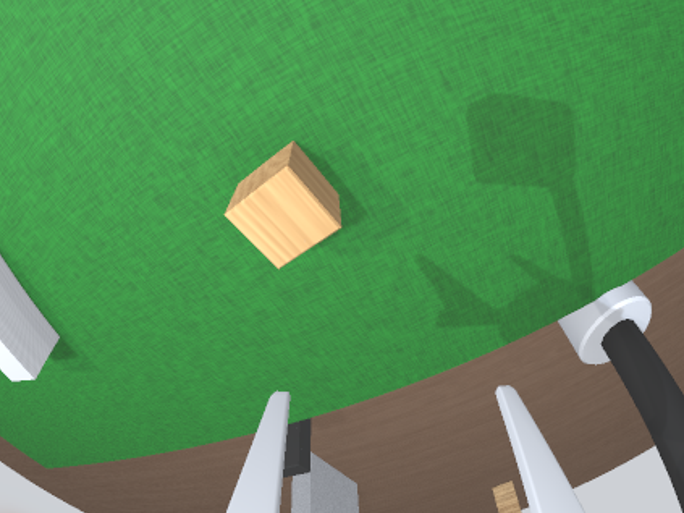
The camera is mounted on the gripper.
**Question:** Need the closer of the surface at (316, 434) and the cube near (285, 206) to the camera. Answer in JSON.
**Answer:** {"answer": "cube near (285, 206)"}

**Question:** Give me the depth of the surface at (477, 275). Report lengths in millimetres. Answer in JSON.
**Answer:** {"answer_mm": 272}

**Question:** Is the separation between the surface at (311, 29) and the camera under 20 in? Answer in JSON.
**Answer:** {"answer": true}

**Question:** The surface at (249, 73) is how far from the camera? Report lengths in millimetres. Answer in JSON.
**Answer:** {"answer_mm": 187}

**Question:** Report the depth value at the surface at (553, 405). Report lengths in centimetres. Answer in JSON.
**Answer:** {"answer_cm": 178.4}

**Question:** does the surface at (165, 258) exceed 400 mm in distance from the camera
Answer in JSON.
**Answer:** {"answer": false}

